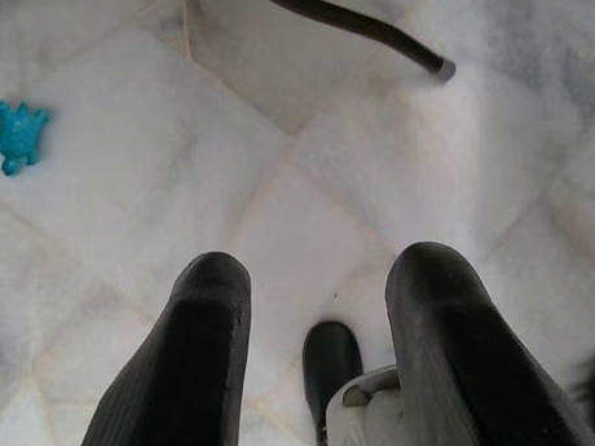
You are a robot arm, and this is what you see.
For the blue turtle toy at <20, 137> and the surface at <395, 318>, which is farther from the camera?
blue turtle toy at <20, 137>
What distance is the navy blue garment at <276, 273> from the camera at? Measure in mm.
No navy blue garment in this image
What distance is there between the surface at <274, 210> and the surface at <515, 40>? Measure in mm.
358
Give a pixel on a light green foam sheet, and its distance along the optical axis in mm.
Light green foam sheet not found
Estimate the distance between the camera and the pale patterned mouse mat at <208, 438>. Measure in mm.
Not found
